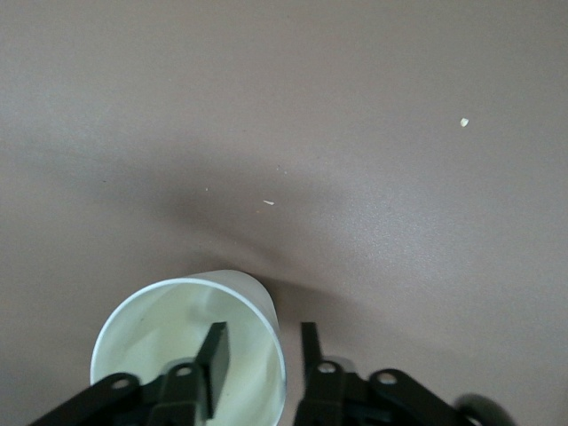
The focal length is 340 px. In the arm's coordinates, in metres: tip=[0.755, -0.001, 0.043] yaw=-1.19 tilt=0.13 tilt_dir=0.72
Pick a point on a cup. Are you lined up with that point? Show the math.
Cup: pixel (164, 324)
Where the gripper would land: (271, 312)
Gap right in the image ≈ -0.054 m
Gap up in the image ≈ 0.002 m
Image right, in the arm's axes = (cos(yaw), sin(yaw)) = (cos(-1.19), sin(-1.19)) = (0.372, -0.928)
Image up, in the arm's axes = (-sin(yaw), cos(yaw)) = (0.928, 0.372)
Move = gap right × image right + gap up × image up = -0.054 × (0.372, -0.928) + 0.002 × (0.928, 0.372) = (-0.018, 0.051) m
New position = tip + move = (0.755, -0.001) + (-0.018, 0.051) = (0.737, 0.050) m
Length of the move = √((-0.018)² + 0.051²) = 0.054 m
Lined up (within 0.02 m)? 0.054 ≥ 0.02, so no
